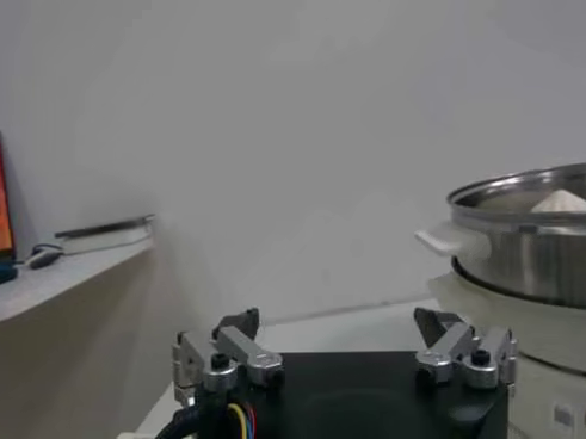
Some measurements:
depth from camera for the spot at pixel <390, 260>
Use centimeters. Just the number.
70.9
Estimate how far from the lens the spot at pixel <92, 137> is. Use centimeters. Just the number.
72.7
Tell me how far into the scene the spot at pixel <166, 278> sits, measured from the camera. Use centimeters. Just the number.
76.0
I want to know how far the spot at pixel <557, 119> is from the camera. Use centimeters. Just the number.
64.0
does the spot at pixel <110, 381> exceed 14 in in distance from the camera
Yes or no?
Yes
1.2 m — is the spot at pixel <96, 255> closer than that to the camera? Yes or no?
Yes
